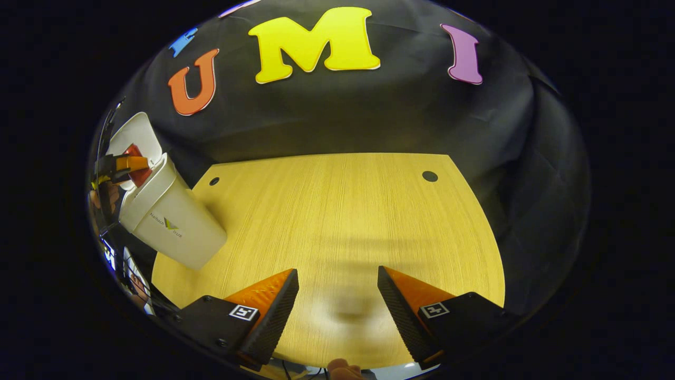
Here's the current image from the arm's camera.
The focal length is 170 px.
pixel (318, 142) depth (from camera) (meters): 0.566
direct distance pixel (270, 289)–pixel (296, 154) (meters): 0.590
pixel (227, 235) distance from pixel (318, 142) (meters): 0.456
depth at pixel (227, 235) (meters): 0.402
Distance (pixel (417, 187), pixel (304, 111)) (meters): 0.437
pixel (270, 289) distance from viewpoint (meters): 0.104
